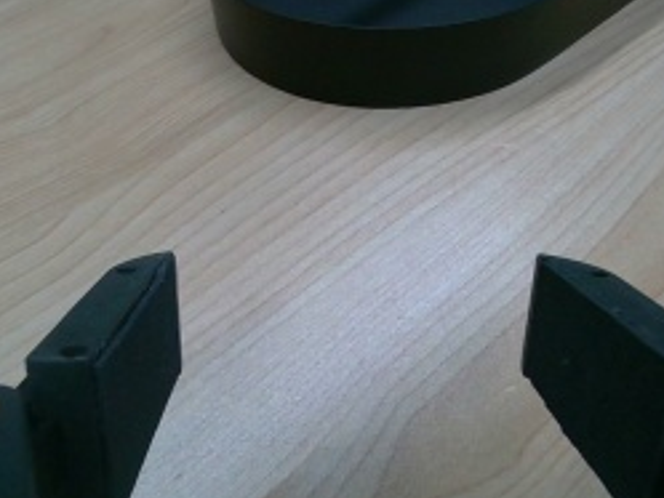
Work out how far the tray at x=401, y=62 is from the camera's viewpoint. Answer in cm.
~19.0 cm
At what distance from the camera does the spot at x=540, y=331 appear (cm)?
~9.7 cm
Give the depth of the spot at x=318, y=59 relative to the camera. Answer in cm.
~19.6 cm
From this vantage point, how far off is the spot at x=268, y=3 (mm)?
~246 mm
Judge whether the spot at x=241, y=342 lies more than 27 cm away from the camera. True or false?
false
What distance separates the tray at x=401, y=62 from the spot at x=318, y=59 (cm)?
~2.8 cm
